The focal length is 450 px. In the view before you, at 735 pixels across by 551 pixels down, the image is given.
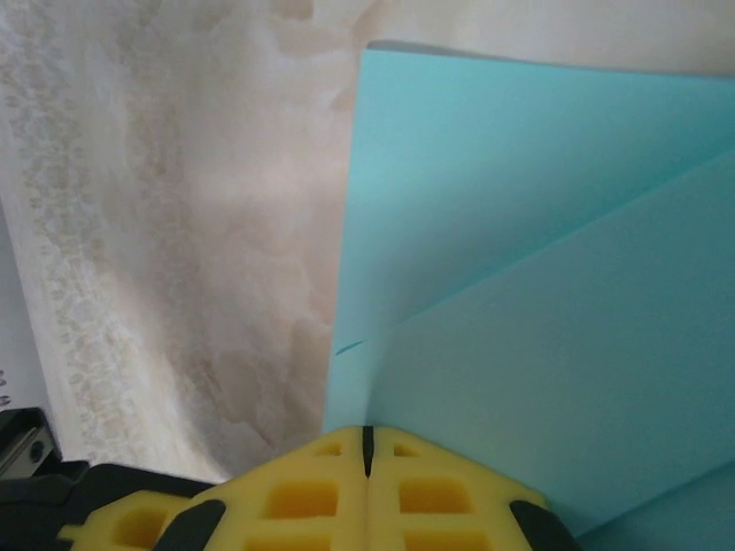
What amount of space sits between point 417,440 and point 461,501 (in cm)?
1.6

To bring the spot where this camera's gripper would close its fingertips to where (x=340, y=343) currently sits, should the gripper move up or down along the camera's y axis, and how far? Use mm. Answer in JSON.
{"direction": "up", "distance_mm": 22}

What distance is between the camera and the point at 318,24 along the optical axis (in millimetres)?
83

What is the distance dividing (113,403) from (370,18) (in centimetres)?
28.9

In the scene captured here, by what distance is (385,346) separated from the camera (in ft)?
0.283

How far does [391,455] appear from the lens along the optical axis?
78mm

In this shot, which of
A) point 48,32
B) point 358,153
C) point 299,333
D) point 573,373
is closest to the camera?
point 573,373

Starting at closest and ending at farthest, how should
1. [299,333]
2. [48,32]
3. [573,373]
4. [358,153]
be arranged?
[573,373]
[358,153]
[299,333]
[48,32]

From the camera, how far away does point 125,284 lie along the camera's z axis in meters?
0.207

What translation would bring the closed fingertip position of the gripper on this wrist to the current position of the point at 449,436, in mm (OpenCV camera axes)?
(14, -8, -15)

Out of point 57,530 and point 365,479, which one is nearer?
point 365,479

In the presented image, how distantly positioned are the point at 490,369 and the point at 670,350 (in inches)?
0.97

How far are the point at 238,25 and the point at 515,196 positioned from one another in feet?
0.256

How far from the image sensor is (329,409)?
0.341 ft

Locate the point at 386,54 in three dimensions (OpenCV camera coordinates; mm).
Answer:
(3, -37, 73)

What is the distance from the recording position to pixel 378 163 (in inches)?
3.10

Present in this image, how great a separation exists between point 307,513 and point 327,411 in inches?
1.28

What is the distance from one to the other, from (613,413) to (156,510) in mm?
105

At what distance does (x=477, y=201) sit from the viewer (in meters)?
0.066

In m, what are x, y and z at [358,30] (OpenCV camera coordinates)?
(-0.001, -0.042, 0.076)

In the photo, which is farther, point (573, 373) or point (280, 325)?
point (280, 325)

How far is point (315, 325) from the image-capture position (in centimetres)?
10.3

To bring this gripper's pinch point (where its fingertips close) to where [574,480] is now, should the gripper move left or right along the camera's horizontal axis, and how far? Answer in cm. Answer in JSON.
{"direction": "right", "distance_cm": 2.9}

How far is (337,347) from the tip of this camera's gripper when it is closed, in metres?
0.023

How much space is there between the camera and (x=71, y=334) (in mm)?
342

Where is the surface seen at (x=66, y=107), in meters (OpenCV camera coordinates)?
(-0.150, -0.086, 0.221)

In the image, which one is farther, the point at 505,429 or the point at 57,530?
the point at 57,530
